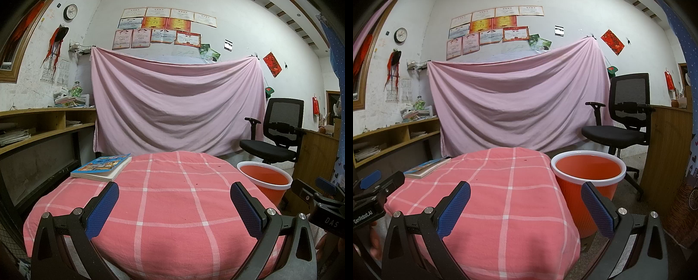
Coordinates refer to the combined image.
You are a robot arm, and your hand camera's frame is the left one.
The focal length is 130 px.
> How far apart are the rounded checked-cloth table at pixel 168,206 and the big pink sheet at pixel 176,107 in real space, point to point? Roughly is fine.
1.03 m.
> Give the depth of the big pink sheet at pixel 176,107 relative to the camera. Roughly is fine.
1.15 m.
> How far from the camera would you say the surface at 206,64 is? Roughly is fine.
1.10 m.
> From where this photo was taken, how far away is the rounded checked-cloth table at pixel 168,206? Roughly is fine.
0.22 m.
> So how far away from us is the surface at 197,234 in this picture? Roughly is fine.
0.16 m.
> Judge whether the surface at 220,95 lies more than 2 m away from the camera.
No.
